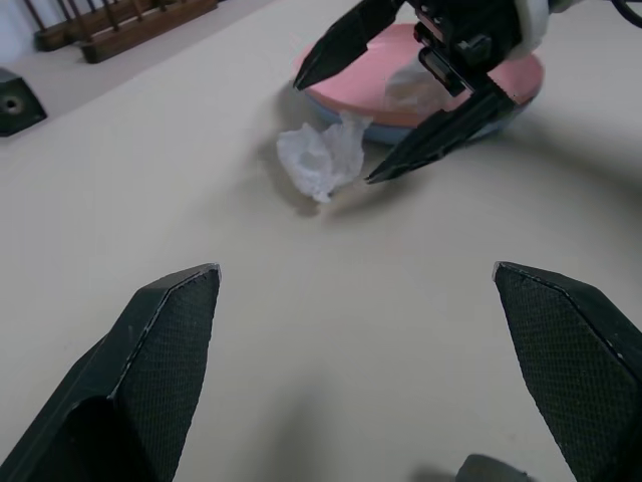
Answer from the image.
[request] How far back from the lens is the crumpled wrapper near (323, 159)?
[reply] about 25.6 cm
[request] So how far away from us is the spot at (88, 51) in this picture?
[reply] about 48.2 cm
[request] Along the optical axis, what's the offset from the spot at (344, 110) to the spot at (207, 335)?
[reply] about -18.2 cm
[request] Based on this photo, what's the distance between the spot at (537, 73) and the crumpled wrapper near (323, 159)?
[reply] about 17.1 cm
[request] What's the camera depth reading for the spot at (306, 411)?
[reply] about 15.5 cm
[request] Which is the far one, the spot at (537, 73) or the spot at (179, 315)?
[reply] the spot at (537, 73)
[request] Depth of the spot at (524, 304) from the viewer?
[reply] about 8.7 cm
